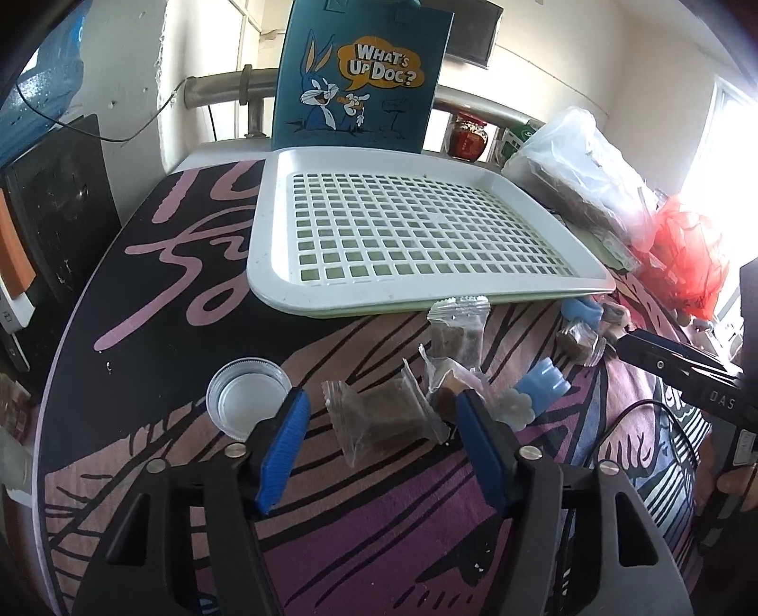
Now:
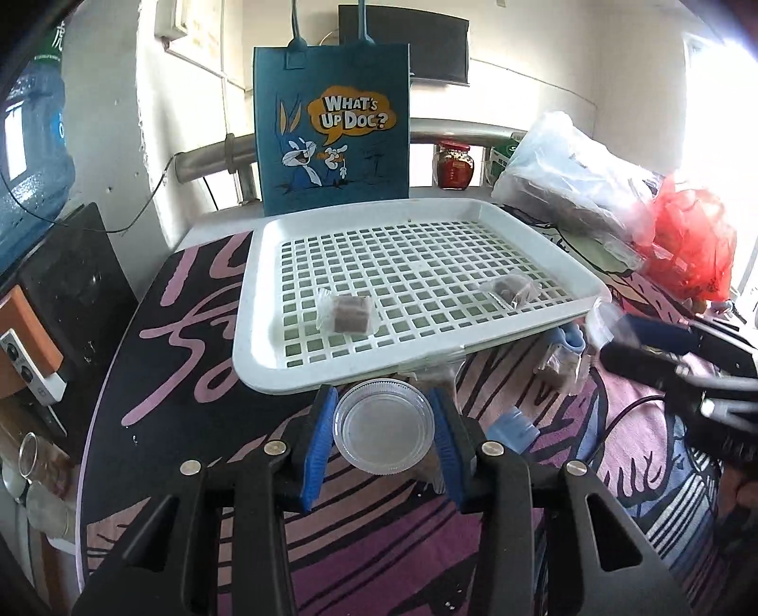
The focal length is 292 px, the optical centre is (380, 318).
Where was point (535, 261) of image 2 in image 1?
[544, 238]
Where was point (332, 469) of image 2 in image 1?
[352, 409]
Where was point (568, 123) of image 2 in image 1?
[591, 123]
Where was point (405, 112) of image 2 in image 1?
[434, 74]
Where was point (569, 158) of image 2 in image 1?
[586, 155]
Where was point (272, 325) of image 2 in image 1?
[286, 247]
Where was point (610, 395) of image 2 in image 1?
[610, 373]
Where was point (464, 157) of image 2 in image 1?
[480, 131]
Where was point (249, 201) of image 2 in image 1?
[255, 135]
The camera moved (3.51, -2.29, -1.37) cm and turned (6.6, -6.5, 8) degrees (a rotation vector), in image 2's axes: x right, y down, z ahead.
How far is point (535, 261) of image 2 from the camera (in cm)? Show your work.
Same point in image 1: (544, 238)
Lens distortion: too large to triangulate
Estimated depth: about 29.4 cm
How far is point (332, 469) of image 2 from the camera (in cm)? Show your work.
Same point in image 1: (352, 409)
Lens distortion: too large to triangulate
Estimated depth: about 14.2 cm
